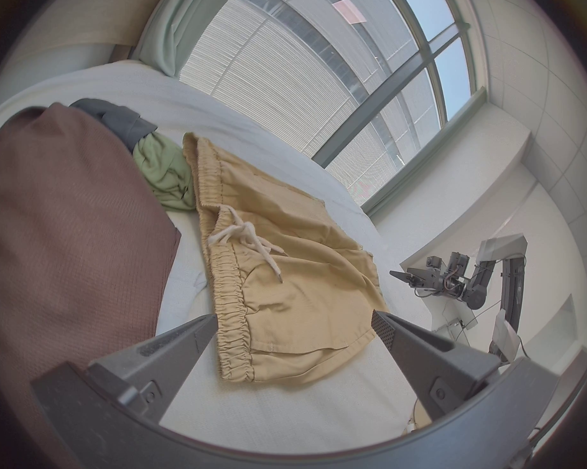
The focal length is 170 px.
i need the depth for the surface at (263, 271)
Measure in centimeters. Answer in a sentence.
The camera sees the surface at (263, 271) at a depth of 19.3 cm.
What's the distance to the surface at (334, 137) from the camera position? Measure in centimeters. Answer in a sentence.
The distance between the lens and the surface at (334, 137) is 133.1 cm.
what depth is the surface at (425, 323) at
Measure in centimeters. Answer in a sentence.
The surface at (425, 323) sits 62.3 cm from the camera.
Depth estimate for the surface at (315, 358), please. Measure in centimeters. Answer in a sentence.
The surface at (315, 358) has a depth from the camera of 15.8 cm.
How far away does the surface at (426, 243) sit from the point where this was shot? Measure in centimeters. Answer in a sentence.
The picture puts the surface at (426, 243) at a depth of 160.0 cm.
